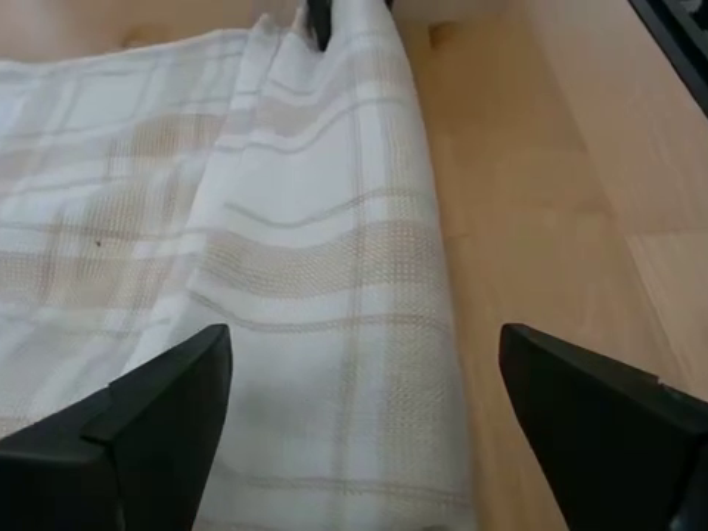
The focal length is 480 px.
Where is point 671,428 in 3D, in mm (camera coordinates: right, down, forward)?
(41, 21, 64)

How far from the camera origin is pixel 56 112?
8.67 inches

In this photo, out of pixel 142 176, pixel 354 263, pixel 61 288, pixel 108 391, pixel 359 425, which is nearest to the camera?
pixel 108 391

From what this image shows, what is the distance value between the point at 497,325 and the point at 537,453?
4.8 cm

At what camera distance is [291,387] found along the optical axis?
120 millimetres

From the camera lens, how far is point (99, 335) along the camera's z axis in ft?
0.47

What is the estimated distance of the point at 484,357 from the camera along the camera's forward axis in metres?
0.13

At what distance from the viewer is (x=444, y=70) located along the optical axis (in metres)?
0.21

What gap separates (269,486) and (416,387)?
4.1 centimetres

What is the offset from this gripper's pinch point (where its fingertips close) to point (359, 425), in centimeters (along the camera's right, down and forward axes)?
(-0.1, 1.7, 0.0)

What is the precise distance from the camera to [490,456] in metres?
0.12

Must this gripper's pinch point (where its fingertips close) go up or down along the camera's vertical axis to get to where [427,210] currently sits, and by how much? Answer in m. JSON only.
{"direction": "up", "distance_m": 0.035}

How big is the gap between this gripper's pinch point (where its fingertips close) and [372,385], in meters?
0.009

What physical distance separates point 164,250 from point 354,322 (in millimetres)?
80

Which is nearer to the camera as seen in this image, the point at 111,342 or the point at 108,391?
the point at 108,391

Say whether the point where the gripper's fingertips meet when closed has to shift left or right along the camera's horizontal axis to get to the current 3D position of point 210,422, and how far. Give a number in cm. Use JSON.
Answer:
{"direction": "left", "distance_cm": 3.0}

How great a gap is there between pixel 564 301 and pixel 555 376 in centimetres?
5.9

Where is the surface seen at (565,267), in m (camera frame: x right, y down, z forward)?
(0.063, 0.001, 0.147)

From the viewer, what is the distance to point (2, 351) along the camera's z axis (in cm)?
14.4

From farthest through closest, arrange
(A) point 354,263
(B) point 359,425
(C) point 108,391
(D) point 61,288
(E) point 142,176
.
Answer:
(E) point 142,176 → (D) point 61,288 → (A) point 354,263 → (B) point 359,425 → (C) point 108,391

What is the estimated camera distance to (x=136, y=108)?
0.702ft

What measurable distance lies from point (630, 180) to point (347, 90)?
0.330 ft

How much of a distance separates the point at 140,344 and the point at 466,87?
0.16 metres

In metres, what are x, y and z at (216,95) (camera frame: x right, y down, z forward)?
(-0.063, -0.077, 0.213)

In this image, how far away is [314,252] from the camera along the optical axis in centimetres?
14.2

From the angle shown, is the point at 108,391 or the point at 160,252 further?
the point at 160,252
